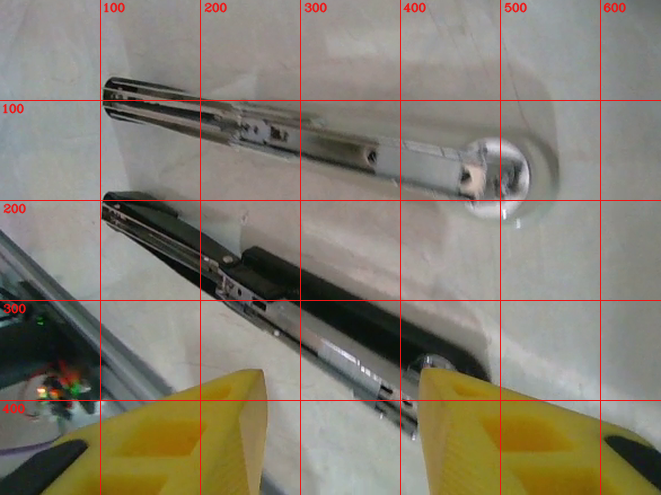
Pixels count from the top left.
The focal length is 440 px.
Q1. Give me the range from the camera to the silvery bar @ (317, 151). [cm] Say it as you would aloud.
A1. nineteen centimetres

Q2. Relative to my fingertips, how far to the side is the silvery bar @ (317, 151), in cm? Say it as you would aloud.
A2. left: one centimetre

